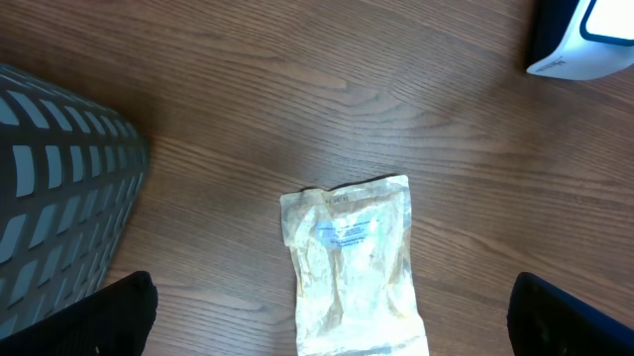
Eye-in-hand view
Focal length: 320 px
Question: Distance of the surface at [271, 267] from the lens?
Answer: approx. 386 mm

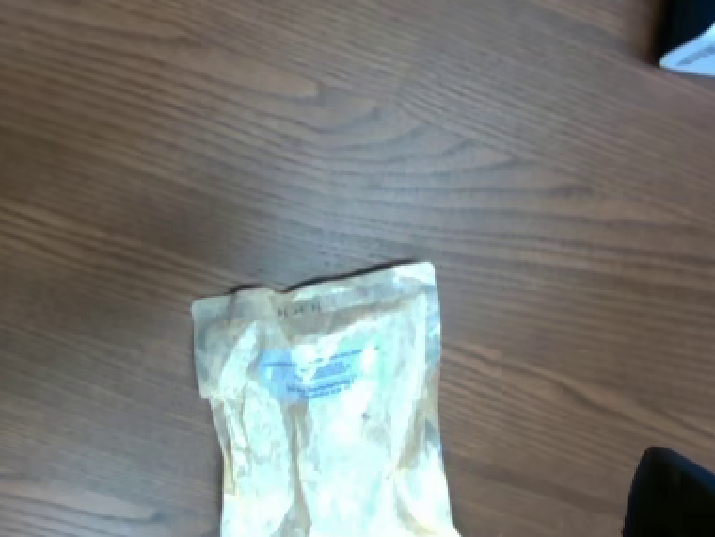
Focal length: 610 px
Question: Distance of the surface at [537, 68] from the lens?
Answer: approx. 396 mm

